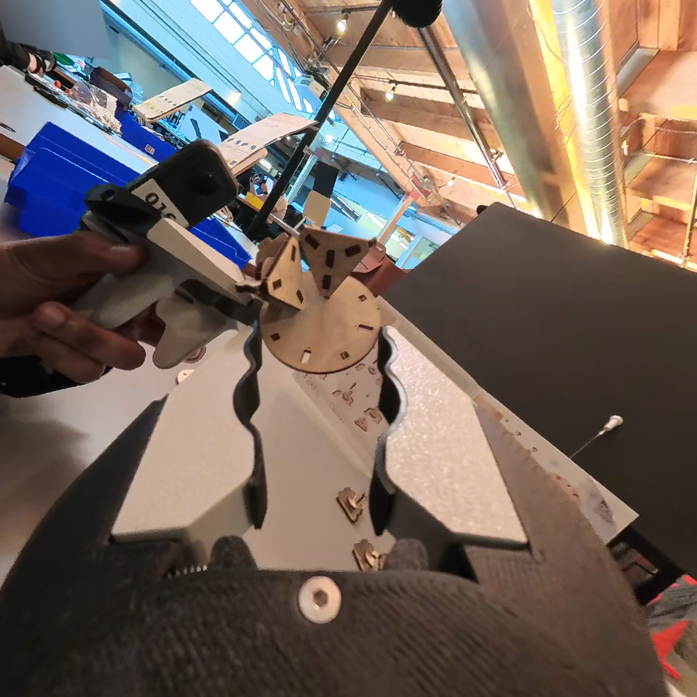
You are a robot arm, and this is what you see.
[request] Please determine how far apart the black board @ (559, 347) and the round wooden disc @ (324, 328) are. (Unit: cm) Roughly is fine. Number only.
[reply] 40
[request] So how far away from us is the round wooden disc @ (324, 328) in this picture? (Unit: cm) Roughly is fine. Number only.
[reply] 15
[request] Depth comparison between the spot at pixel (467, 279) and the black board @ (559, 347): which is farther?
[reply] spot at pixel (467, 279)
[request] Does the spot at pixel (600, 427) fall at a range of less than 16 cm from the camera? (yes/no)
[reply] No
